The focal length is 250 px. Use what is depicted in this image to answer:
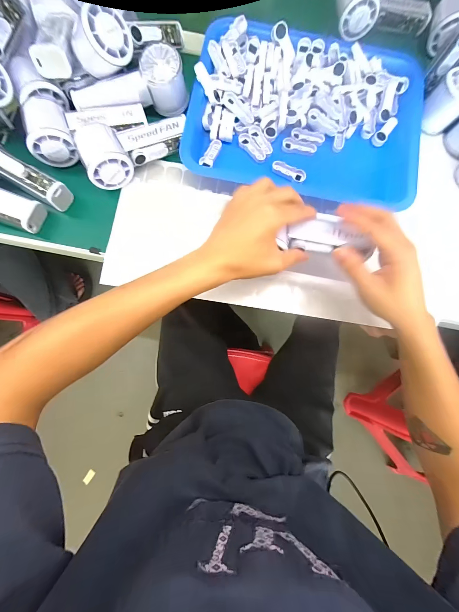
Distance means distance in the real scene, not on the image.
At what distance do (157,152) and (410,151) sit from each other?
35.9 centimetres

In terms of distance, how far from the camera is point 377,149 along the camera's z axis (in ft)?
1.23

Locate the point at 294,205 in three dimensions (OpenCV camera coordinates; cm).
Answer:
(6.6, -10.1, 25.0)

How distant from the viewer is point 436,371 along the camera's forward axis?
0.27 metres

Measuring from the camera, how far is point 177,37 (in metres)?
0.36

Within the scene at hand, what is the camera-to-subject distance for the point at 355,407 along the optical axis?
38.95 inches

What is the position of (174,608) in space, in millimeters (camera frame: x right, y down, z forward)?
(-35, 193, 157)

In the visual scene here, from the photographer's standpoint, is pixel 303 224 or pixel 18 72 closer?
pixel 303 224

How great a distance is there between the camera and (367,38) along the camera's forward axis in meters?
0.42

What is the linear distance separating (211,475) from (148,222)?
372 mm

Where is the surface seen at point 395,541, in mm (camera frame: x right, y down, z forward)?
(490, 696, 728)

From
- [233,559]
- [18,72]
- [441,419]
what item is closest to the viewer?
[233,559]

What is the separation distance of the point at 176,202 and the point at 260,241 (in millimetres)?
174

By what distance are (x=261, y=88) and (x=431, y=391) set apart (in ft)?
1.47

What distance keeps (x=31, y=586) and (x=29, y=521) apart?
0.03m

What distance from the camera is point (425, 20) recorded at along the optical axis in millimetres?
402

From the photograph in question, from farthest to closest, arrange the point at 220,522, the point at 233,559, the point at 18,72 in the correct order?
the point at 18,72, the point at 220,522, the point at 233,559

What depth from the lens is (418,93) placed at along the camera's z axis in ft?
1.19

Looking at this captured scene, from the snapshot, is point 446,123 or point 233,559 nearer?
point 233,559

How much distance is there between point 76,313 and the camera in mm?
220

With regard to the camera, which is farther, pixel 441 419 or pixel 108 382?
pixel 108 382

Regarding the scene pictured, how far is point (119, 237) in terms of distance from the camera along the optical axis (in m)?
0.34

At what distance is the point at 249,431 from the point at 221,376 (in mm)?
147
